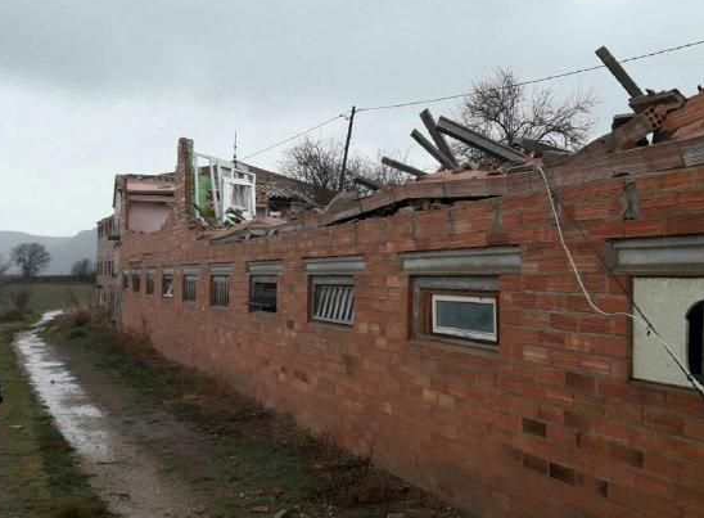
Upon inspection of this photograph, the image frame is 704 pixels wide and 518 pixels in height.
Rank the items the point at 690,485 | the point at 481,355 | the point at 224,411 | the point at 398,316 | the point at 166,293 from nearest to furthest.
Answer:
1. the point at 690,485
2. the point at 481,355
3. the point at 398,316
4. the point at 224,411
5. the point at 166,293

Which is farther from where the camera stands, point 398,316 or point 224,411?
point 224,411

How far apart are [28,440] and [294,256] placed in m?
4.21

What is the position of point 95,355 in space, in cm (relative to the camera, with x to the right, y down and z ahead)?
(-727, 274, 1821)

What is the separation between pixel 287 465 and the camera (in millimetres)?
7031

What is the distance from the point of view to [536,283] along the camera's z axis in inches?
184

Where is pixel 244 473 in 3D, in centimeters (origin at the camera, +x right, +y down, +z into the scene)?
(-115, 230, 685)

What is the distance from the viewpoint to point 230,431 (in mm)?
8704

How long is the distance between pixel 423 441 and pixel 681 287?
3.01 meters

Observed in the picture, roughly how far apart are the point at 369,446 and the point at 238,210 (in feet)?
36.0

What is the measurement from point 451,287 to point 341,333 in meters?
2.14

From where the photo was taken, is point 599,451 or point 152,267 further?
point 152,267

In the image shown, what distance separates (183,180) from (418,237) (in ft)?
37.6

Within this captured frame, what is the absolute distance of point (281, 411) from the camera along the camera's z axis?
914cm

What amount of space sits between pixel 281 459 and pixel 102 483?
190 cm

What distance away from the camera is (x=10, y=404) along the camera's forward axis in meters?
11.1

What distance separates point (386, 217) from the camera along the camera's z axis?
663cm

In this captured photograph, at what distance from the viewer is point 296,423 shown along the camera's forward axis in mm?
8563

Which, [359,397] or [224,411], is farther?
[224,411]

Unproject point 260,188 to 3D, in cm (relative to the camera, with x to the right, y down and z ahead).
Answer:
(-348, -268, 2426)

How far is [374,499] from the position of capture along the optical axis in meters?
5.80

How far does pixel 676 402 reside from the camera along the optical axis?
3690 millimetres

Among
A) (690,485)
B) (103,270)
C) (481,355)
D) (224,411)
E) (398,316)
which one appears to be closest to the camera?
(690,485)
